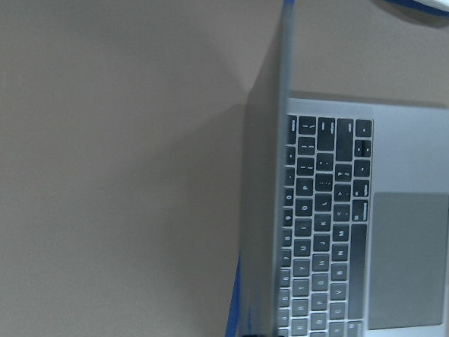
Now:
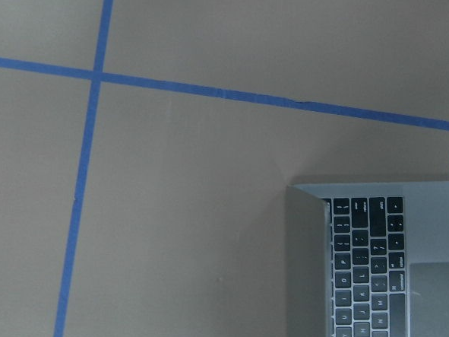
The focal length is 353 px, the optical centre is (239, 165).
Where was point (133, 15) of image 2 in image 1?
out of view
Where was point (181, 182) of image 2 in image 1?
out of view
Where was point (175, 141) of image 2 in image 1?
out of view
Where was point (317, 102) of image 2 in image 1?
out of view
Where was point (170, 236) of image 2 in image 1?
out of view
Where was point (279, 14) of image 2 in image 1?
out of view
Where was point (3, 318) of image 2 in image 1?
out of view
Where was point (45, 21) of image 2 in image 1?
out of view
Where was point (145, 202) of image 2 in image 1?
out of view
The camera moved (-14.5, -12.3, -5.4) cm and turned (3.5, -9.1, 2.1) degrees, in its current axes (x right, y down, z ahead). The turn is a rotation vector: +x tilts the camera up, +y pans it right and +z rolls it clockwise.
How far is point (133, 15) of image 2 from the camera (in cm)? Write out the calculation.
Same point in image 1: out of view, so can't triangulate
Depth by eye: about 37.3 cm
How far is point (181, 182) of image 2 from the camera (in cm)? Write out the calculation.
Same point in image 1: out of view, so can't triangulate
Depth by eye: about 37.1 cm
